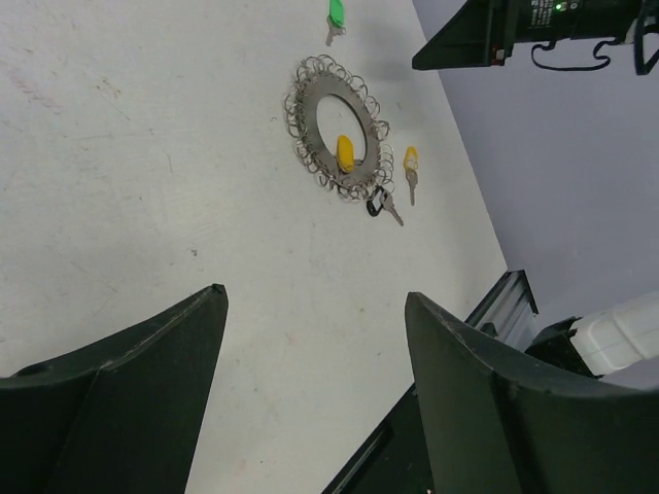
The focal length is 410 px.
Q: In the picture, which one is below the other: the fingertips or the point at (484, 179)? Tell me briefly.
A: In the picture, the fingertips are below the point at (484, 179).
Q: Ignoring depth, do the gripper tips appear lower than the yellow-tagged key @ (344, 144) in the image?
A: Yes.
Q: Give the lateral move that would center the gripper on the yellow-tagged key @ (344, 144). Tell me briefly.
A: Estimate: 1.9 cm to the right.
